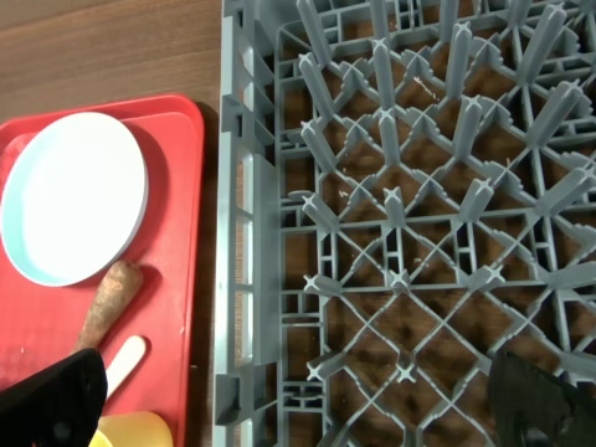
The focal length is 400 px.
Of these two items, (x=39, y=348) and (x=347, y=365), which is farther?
(x=39, y=348)

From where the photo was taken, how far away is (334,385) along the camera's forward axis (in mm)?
315

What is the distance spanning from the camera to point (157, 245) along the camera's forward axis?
391 mm

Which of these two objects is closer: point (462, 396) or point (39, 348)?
point (462, 396)

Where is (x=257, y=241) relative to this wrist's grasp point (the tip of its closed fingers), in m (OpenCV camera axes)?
(-0.030, -0.021, 0.209)

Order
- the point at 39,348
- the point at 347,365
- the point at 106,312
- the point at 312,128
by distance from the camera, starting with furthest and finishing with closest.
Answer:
1. the point at 39,348
2. the point at 106,312
3. the point at 347,365
4. the point at 312,128

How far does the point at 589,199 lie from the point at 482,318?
11.6cm

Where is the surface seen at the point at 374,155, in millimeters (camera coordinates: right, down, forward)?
(65, -58, 344)

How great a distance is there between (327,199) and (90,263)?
0.25 meters

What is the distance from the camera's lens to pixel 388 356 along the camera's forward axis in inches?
12.14

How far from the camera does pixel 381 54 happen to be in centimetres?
27.7

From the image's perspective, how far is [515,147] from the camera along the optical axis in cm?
31.4

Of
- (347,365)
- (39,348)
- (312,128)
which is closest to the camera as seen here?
(312,128)

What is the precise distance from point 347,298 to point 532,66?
22.4 centimetres

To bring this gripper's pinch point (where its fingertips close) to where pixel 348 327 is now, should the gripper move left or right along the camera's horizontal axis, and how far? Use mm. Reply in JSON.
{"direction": "right", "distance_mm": 41}

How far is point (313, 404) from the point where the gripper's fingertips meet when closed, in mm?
246

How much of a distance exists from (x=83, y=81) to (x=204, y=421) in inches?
15.76

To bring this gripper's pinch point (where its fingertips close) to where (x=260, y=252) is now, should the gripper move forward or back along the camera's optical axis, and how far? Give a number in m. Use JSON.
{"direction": "forward", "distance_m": 0.209}

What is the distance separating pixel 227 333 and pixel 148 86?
1.034 ft

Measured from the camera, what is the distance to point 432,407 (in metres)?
0.29

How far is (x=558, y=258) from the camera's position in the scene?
0.29 meters

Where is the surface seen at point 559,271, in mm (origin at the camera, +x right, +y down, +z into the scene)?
(176, 32, 269)

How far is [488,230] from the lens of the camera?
303mm

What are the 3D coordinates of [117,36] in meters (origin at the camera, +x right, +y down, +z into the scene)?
(-0.214, -0.221, 0.472)

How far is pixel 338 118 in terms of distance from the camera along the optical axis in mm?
351

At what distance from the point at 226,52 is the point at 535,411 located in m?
0.29
